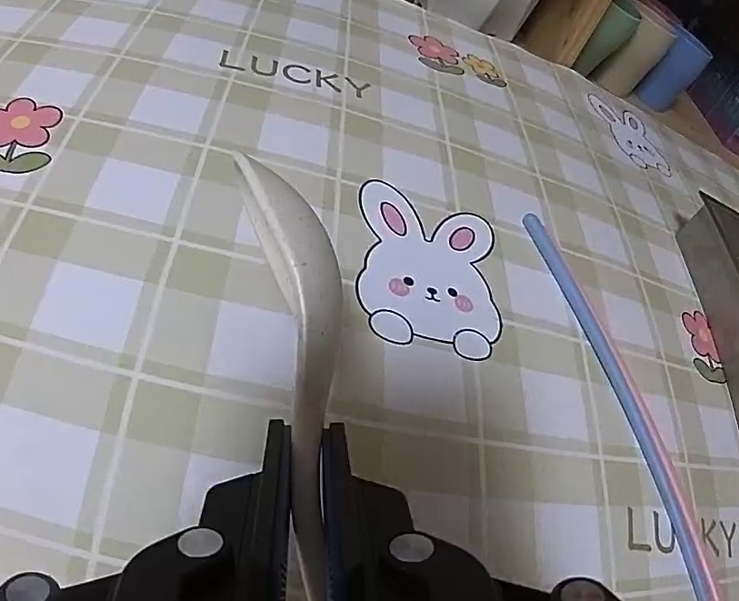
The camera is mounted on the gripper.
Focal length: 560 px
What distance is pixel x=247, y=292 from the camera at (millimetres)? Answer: About 212 millimetres.
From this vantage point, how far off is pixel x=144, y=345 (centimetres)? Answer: 18.3 centimetres, roughly.
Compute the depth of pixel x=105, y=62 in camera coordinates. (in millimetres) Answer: Estimated at 262 millimetres.
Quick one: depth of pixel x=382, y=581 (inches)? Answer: Roughly 2.8 inches from the viewpoint.
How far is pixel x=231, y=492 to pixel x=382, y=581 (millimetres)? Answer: Approximately 30 millimetres.
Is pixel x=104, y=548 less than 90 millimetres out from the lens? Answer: No
